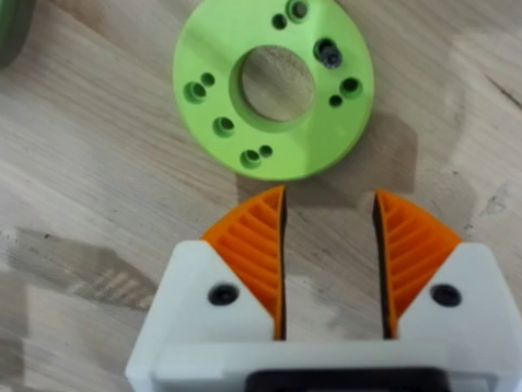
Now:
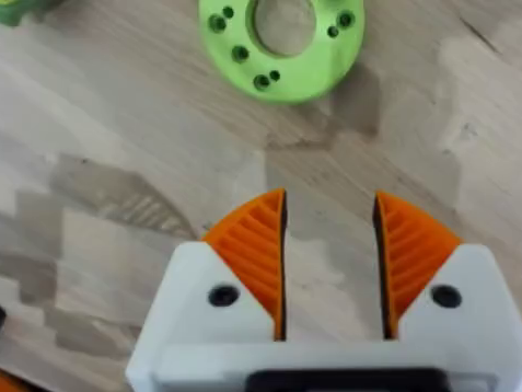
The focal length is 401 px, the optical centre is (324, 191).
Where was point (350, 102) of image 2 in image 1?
[356, 172]
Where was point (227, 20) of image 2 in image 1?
[206, 88]
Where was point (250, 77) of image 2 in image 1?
[236, 152]
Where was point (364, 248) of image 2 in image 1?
[372, 326]
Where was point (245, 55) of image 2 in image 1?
[230, 127]
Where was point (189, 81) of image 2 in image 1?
[166, 150]
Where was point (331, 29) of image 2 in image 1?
[333, 98]
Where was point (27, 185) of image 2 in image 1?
out of view
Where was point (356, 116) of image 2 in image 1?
[363, 188]
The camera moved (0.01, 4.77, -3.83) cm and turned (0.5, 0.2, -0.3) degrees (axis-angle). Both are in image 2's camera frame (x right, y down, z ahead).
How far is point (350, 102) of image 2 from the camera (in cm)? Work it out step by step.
Same point in image 1: (356, 172)
Lens distortion: small
Corrected for the turn = (356, 172) rotated by (-0.5, -0.2, 0.3) degrees = (355, 176)
Parallax in y = 176 - 102 = 74 px
Pixels from centre = 176 - 191 = -15 px
Depth = (focal length * move down - pixels from centre * move ahead) / parallax = (401 * 4.77 - (-15) * (-3.83)) / 74 = (1912.77 - 57.45) / 74 = 1855.32 / 74 = 25.1 cm
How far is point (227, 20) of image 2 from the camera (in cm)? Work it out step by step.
Same point in image 1: (206, 88)
Lens distortion: small
Corrected for the turn = (206, 88) rotated by (-0.5, -0.2, 0.3) degrees = (205, 91)
Parallax in y = 91 - 20 = 71 px
Pixels from centre = 91 - 191 = -100 px
Depth = (focal length * move down - pixels from centre * move ahead) / parallax = (401 * 4.77 - (-100) * (-3.83)) / 71 = (1912.77 - 383) / 71 = 1529.77 / 71 = 21.5 cm
